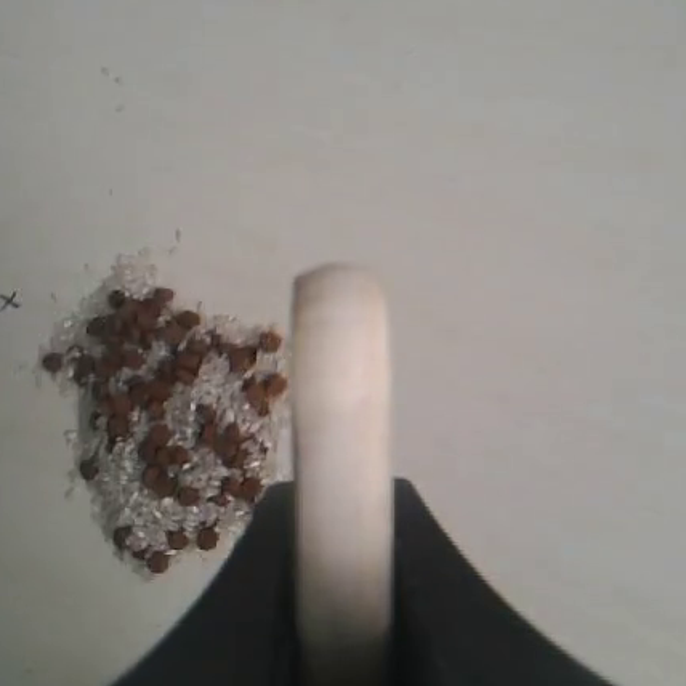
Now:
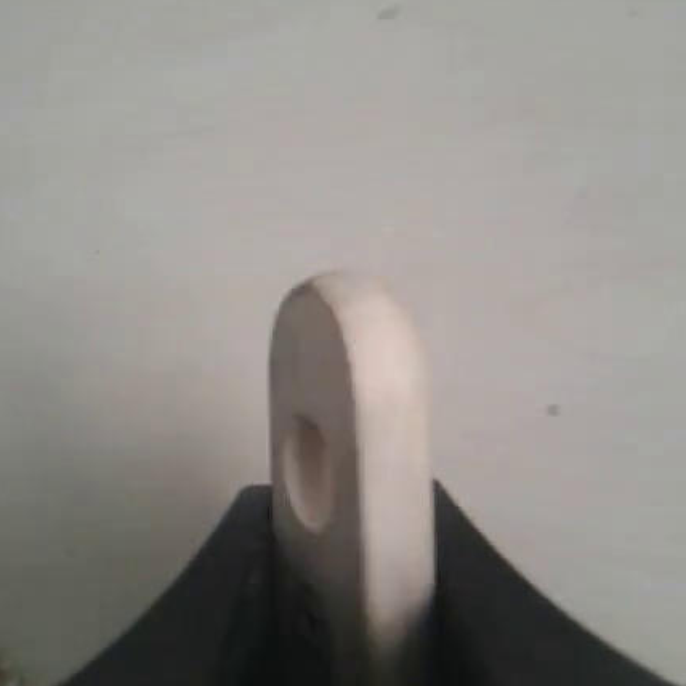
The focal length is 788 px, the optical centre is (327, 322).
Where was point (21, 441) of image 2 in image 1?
[324, 194]
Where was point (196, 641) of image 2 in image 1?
on the gripper
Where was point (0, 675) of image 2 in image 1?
[285, 344]
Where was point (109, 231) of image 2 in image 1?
[425, 60]
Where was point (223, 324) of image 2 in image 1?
[504, 147]
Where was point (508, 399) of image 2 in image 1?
out of view
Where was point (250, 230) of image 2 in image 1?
[541, 85]
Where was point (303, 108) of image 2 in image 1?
[604, 6]
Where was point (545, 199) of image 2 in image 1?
out of view
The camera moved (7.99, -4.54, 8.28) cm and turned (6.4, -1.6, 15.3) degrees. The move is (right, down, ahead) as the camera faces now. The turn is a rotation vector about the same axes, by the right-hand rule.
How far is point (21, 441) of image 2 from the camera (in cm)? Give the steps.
Same point in image 1: (324, 194)
Lens distortion: small
Without the rotation = (324, 194) rotated by (-6.4, 1.6, -15.3) degrees = (324, 284)
Disparity in x = 324 − 21 = 303 px
Pixels from centre = 324 − 327 = -3 px
Depth = (focal length × move right − pixels from centre × move ahead) / disparity = (788 × 7.99 − (-3) × 8.28) / 303 = (6296.12 − (-24.84)) / 303 = 6320.96 / 303 = 20.9 cm
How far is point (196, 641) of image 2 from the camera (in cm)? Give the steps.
Same point in image 1: it moves with the camera, so can't triangulate
Depth ≈ 7.7 cm
